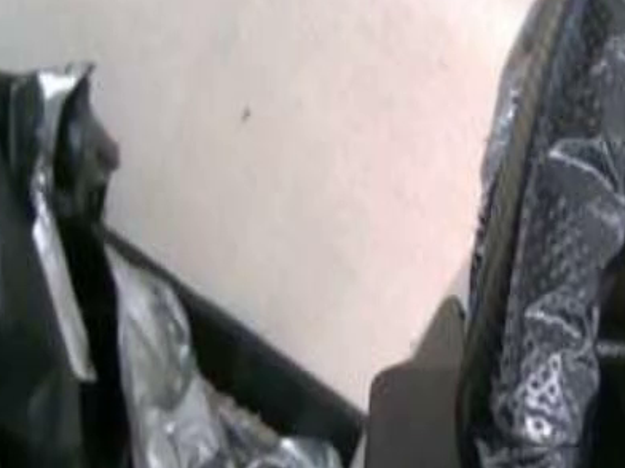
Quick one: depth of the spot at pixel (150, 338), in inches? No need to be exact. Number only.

18

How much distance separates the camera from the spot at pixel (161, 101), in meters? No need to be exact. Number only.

0.50

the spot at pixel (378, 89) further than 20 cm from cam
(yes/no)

yes

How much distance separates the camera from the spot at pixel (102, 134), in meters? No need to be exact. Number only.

0.43

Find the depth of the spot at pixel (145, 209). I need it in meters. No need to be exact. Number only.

0.54

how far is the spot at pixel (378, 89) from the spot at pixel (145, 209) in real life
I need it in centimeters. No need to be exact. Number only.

17

